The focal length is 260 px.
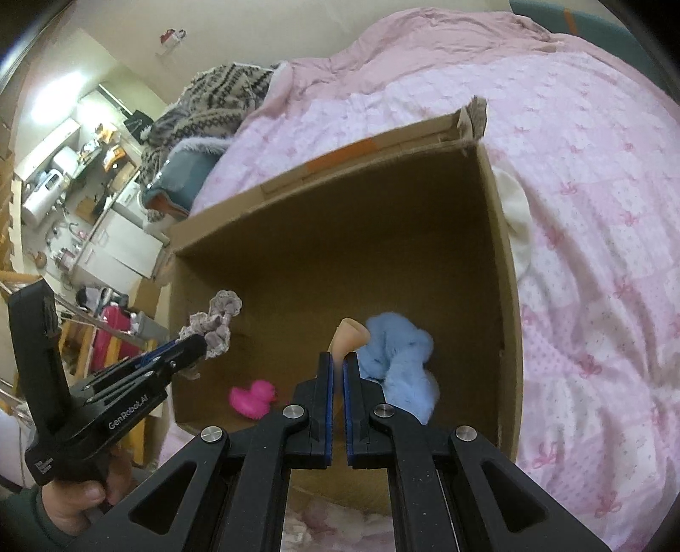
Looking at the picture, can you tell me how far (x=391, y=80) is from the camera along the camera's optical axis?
0.597 metres

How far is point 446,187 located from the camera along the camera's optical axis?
0.448 feet

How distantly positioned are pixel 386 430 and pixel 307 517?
0.703 ft

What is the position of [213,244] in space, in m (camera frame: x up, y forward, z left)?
(0.047, 0.222, 0.115)

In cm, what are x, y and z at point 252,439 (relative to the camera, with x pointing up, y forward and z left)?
(-4.2, 6.4, 2.5)

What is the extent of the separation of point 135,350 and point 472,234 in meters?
1.801

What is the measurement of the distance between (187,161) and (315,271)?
52.2 cm

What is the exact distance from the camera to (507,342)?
96mm

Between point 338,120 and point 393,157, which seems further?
point 338,120

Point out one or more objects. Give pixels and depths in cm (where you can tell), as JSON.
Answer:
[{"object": "white cloth", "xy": [517, 212], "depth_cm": 20.0}, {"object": "fluffy light-blue scrunchie", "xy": [400, 361], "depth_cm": 15.8}, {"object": "open cardboard box", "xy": [340, 221], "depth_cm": 19.1}, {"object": "pink quilt", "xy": [595, 212]}, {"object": "beige lace-trimmed scrunchie", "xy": [217, 319]}, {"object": "pink rubber duck", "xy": [253, 397], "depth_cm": 25.1}]

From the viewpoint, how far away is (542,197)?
204mm

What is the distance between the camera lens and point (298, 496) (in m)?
0.198

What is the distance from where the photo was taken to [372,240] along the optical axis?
0.229 meters

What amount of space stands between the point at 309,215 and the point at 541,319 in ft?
0.708

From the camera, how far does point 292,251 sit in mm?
255

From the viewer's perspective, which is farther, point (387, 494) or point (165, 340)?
point (165, 340)

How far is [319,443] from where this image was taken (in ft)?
0.228

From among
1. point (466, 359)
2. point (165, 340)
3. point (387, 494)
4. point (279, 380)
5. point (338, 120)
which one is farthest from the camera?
point (165, 340)
